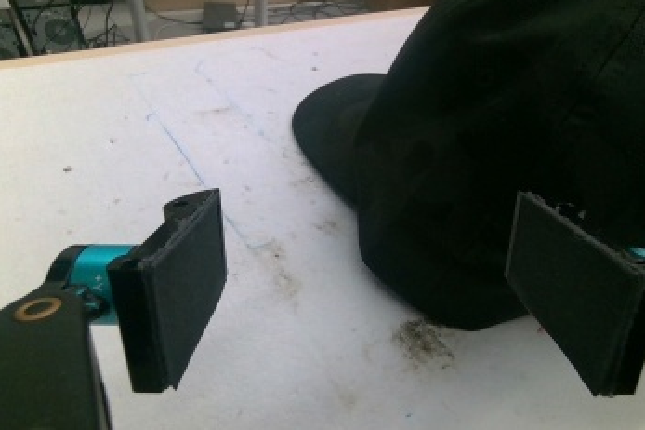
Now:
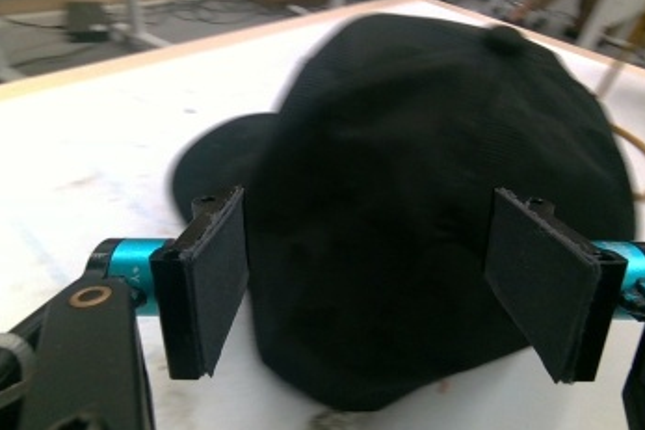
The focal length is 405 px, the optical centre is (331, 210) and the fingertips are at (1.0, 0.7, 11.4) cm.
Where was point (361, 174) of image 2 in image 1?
[496, 71]
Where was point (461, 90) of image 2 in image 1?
out of view
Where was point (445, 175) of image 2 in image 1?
[588, 66]
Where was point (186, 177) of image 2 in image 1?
[306, 116]
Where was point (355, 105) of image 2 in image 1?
[497, 10]
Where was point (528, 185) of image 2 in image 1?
out of view
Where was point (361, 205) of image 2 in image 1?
[492, 101]
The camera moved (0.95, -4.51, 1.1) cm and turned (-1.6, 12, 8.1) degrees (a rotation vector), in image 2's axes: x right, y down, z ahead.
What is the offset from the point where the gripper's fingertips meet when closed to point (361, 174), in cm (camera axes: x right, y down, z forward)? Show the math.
Match in image 1: (496, 71)
Lens distortion: small
Without the rotation = (496, 71) rotated by (1.6, -12, -8.1) degrees = (385, 51)
Shift in y = 51 - 174 = -123 px
Pixels from centre = 51 - 210 = -159 px
Depth = (focal length * move down - pixels from centre * move ahead) / shift = (405 * (-4.51) - (-159) * 1.1) / (-123) = (-1826.55 - (-174.9)) / (-123) = -1651.65 / (-123) = 13.4 cm
Right of the camera = (x - centre x) * depth / focal length = (361 - 331) * 13.4 / 405 = 1.0 cm
Down from the camera = (y - centre y) * depth / focal length = (174 - 210) * 13.4 / 405 = -1.2 cm
Offset = (right, down, depth) - fingertips = (1.0, -1.2, 13.4) - (1.0, 0.7, 11.4) = (0.0, -1.9, 2.0) cm
Between the fingers? no
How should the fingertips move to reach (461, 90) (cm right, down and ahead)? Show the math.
Match in image 1: out of view, so can't triangulate
Estimated depth ≈ 12.8 cm
Right of the camera = (x - centre x) * depth / focal length = (461 - 331) * 12.8 / 405 = 4.1 cm
Down from the camera = (y - centre y) * depth / focal length = (90 - 210) * 12.8 / 405 = -3.8 cm
Offset = (right, down, depth) - fingertips = (4.1, -3.8, 12.8) - (1.0, 0.7, 11.4) = (3.1, -4.5, 1.4) cm
Between the fingers? no
